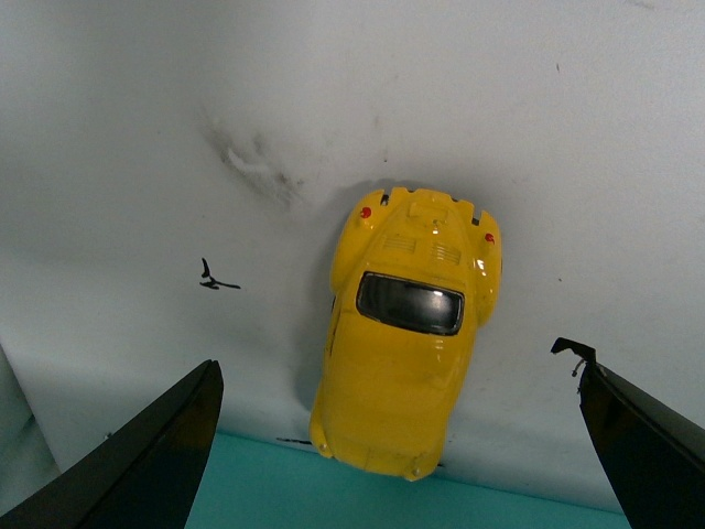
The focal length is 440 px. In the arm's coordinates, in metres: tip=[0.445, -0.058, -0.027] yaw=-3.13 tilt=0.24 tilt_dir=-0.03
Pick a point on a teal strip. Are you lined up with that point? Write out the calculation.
Teal strip: at (332, 501)
Going straight down, the gripper lands at: (395, 344)
Error right in the image ≈ -0.019 m
Error up in the image ≈ -0.092 m
Image right, in the arm's axes = (cos(yaw), sin(yaw)) = (cos(-3.13), sin(-3.13)) = (-1.000, -0.012)
Image up, in the arm's axes = (-sin(yaw), cos(yaw)) = (0.012, -1.000)
Move = error right × image right + error up × image up = -0.019 × (-1.000, -0.012) + (-0.092) × (0.012, -1.000) = (0.018, 0.092) m
Target = tip + move = (0.445, -0.058) + (0.018, 0.092) = (0.463, 0.034) m
Length of the move = √(0.018² + 0.092²) = 0.094 m
Lined up (within 0.02 m)? 0.094 ≥ 0.02, so no
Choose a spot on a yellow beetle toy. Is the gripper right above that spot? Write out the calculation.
Yellow beetle toy: at (408, 332)
Going straight down, the gripper lands at: (395, 344)
Error right in the image ≈ 0.002 m
Error up in the image ≈ 0.003 m
Image right, in the arm's axes = (cos(yaw), sin(yaw)) = (cos(-3.13), sin(-3.13)) = (-1.000, -0.012)
Image up, in the arm's axes = (-sin(yaw), cos(yaw)) = (0.012, -1.000)
Move = error right × image right + error up × image up = 0.002 × (-1.000, -0.012) + 0.003 × (0.012, -1.000) = (-0.002, -0.003) m
Target = tip + move = (0.445, -0.058) + (-0.002, -0.003) = (0.443, -0.061) m
Length of the move = √((-0.002)² + (-0.003)²) = 0.004 m
Lined up (within 0.02 m)? 0.004 < 0.02, so yes
